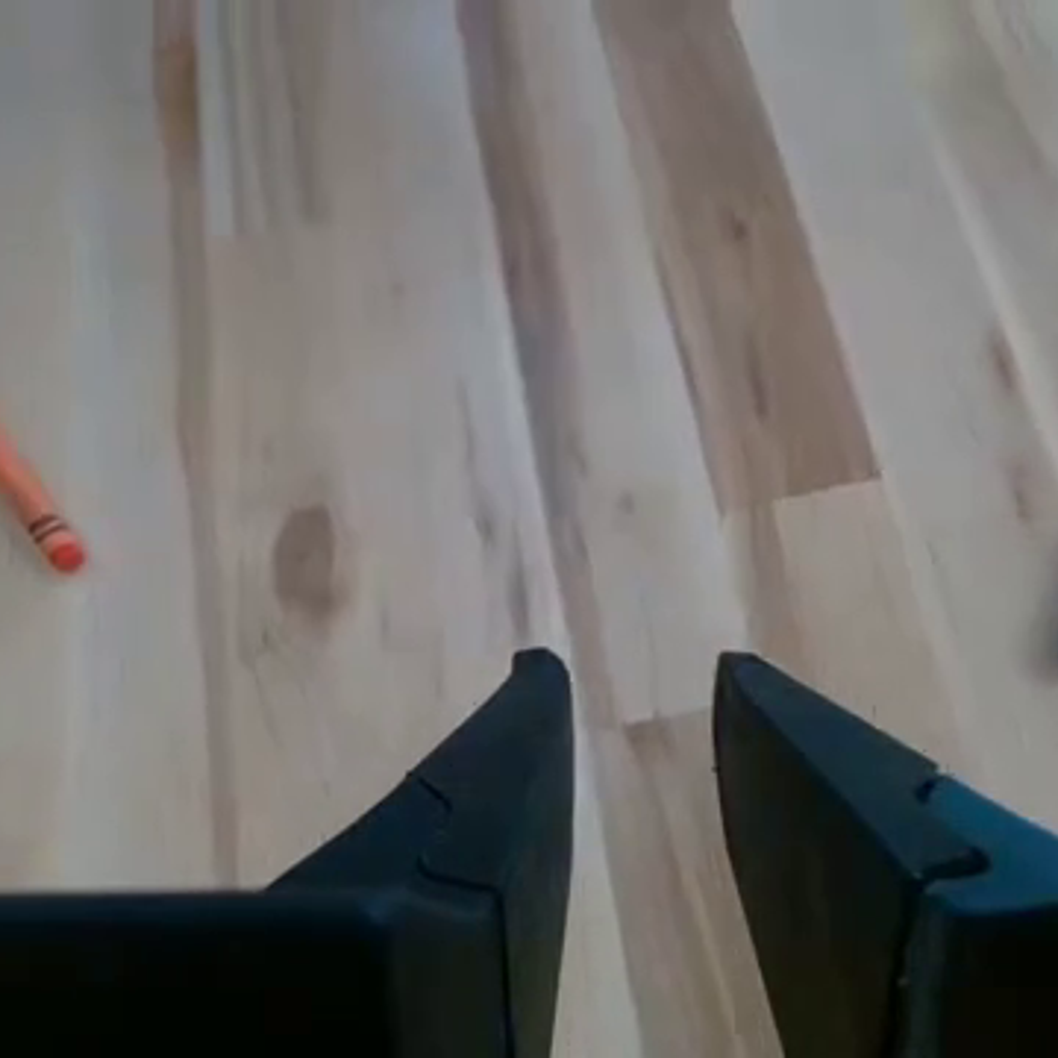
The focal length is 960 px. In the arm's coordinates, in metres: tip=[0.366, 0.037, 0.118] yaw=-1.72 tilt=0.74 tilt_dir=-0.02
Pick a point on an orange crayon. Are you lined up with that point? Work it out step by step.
Orange crayon: at (13, 480)
Spot straight below the gripper: (670, 800)
Offset right in the picture ≈ -0.180 m
Offset up in the picture ≈ 0.085 m
Picture right, in the arm's axes = (cos(yaw), sin(yaw)) = (cos(-1.72), sin(-1.72)) = (-0.149, -0.989)
Picture up, in the arm's axes = (-sin(yaw), cos(yaw)) = (0.989, -0.149)
Move = offset right × picture right + offset up × picture up = -0.180 × (-0.149, -0.989) + 0.085 × (0.989, -0.149) = (0.111, 0.165) m
Goal = tip + move = (0.366, 0.037) + (0.111, 0.165) = (0.477, 0.202) m
Distance to move = √(0.111² + 0.165²) = 0.199 m
Lined up (within 0.02 m)? 0.199 ≥ 0.02, so no
